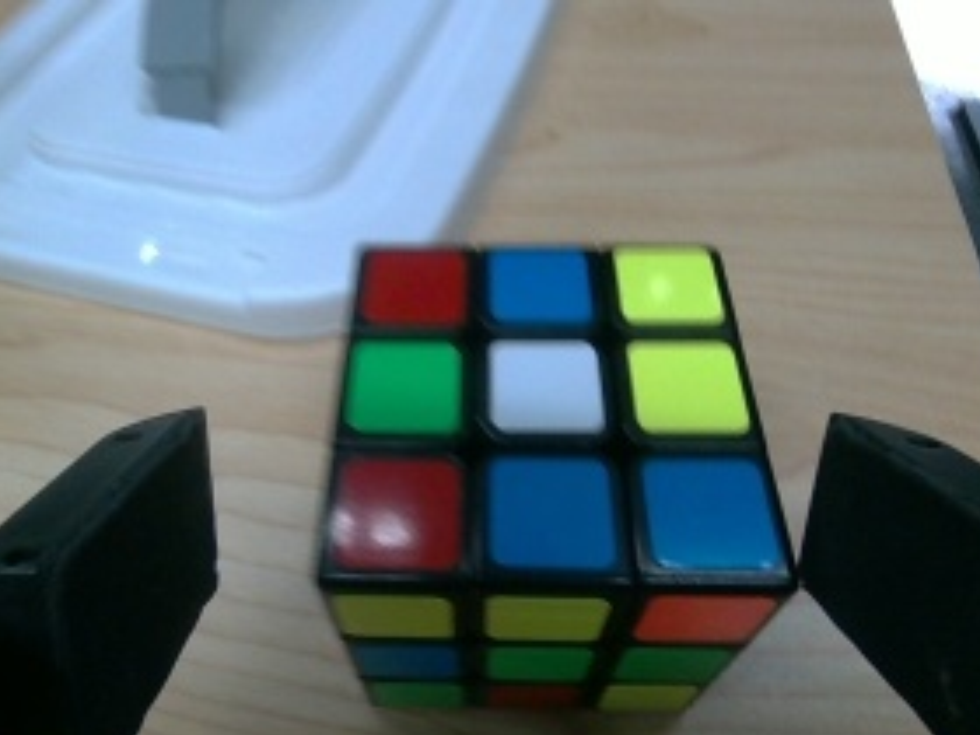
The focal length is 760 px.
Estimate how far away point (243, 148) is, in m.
0.209
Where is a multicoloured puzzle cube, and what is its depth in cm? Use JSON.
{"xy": [551, 474], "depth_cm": 9.6}
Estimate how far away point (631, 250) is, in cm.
11.7
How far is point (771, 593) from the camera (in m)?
0.089
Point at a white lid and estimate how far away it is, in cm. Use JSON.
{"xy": [218, 159], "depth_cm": 20.7}
